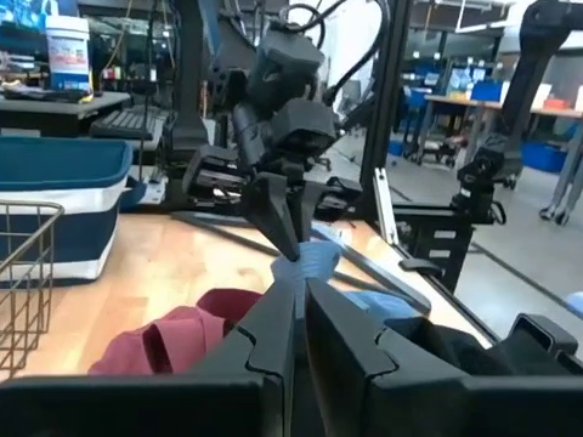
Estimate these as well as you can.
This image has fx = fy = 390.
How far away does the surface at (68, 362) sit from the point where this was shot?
About 13.1 inches from the camera.
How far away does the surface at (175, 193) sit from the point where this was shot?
About 27.6 inches from the camera.
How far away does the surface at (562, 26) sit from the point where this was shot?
About 27.8 inches from the camera.
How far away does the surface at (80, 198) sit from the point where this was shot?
About 15.8 inches from the camera.
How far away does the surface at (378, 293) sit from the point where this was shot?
About 18.9 inches from the camera.
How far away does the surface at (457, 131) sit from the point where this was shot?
About 215.0 inches from the camera.
